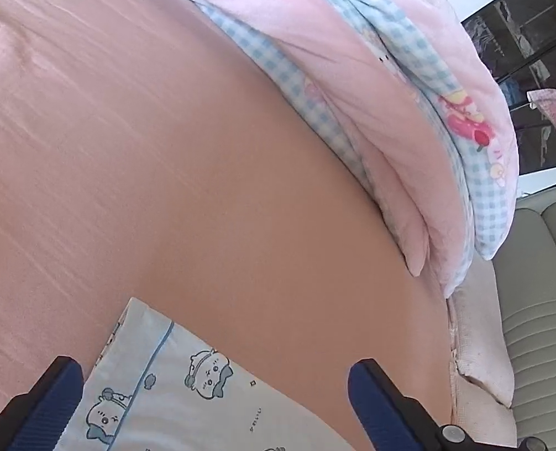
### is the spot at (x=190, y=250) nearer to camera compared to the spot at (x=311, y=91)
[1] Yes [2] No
[1]

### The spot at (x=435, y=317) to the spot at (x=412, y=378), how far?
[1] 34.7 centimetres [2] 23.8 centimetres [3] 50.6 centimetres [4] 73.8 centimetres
[2]

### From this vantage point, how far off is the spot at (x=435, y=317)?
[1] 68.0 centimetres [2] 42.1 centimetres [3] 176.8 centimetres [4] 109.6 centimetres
[1]

